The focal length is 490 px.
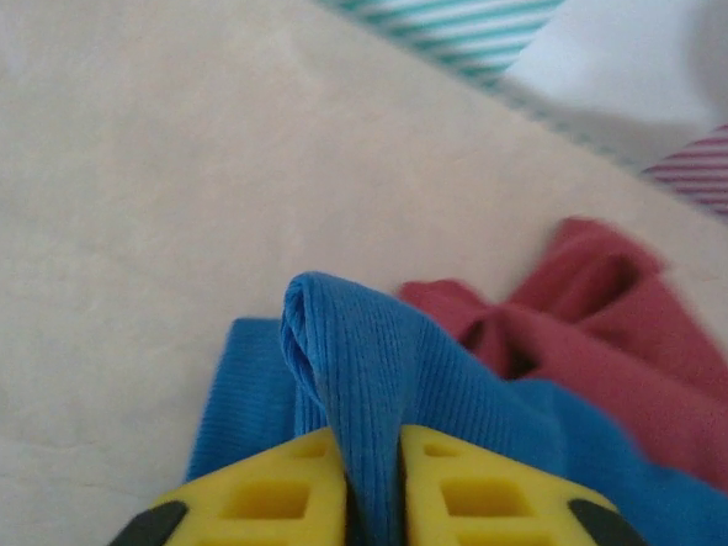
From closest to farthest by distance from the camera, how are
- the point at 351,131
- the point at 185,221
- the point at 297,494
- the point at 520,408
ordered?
the point at 297,494, the point at 520,408, the point at 185,221, the point at 351,131

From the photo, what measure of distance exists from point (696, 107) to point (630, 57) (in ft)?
0.12

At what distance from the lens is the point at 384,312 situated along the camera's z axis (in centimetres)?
9.4

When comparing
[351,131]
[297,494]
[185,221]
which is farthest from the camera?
[351,131]

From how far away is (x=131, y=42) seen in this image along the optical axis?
0.17 metres

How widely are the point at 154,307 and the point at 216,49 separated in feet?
0.33

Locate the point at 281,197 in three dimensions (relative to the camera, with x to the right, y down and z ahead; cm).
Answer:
(-3.0, -2.7, 17.6)

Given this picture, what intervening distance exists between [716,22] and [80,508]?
0.26 metres

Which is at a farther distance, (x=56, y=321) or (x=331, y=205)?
(x=331, y=205)

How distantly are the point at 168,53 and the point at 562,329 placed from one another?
0.17 metres

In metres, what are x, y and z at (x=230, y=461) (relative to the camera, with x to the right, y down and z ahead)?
(-0.038, 0.054, 0.140)

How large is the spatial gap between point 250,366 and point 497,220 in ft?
0.37

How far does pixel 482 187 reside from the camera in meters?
0.20

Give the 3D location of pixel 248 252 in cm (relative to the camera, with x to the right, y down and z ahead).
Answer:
(-4.0, -0.7, 16.9)

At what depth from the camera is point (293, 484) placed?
70 millimetres

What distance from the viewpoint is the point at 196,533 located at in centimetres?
5.8

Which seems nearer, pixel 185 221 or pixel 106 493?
pixel 106 493

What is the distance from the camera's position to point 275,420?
14.3 centimetres

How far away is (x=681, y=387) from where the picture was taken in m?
0.15

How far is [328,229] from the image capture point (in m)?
0.18

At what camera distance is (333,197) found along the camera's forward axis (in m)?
0.18

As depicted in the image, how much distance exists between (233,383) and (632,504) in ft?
0.38

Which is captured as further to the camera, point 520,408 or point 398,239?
point 398,239
